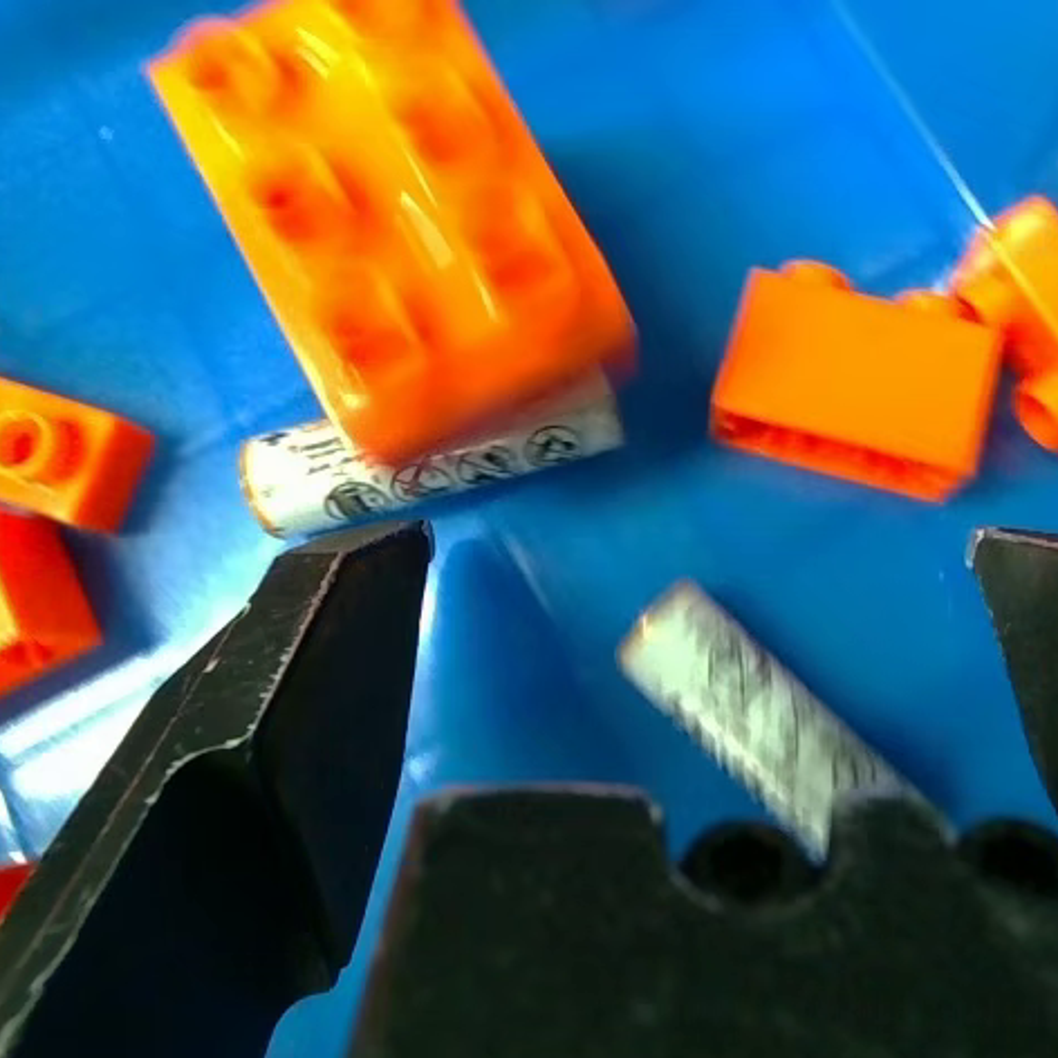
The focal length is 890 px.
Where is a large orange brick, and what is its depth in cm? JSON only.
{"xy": [395, 214], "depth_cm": 8.9}
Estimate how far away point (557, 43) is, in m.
0.136
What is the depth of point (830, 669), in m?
0.116
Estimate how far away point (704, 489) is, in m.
0.121
